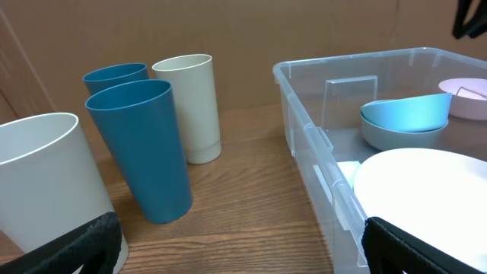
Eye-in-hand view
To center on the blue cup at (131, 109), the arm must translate left.
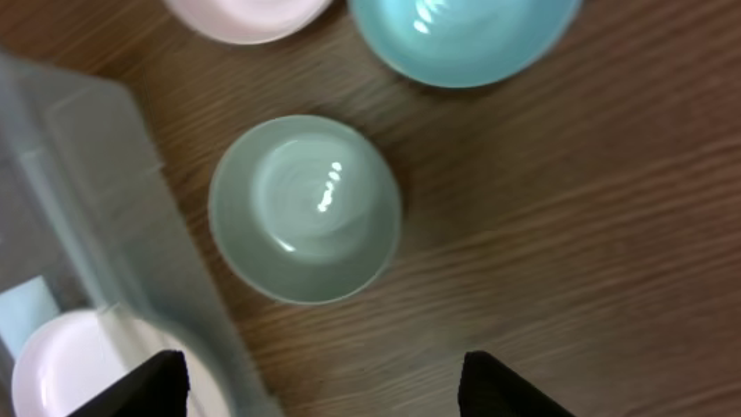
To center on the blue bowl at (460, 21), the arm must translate right.
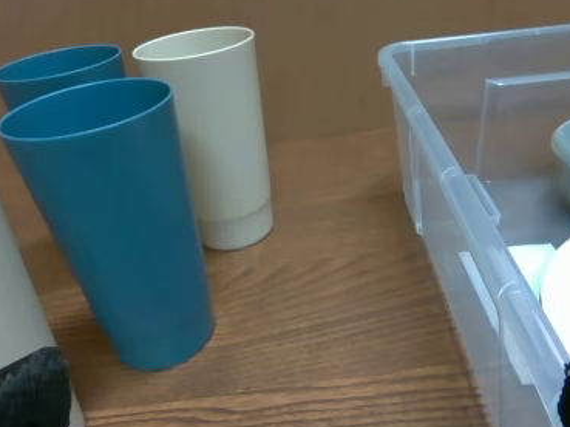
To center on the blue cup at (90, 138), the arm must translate left.
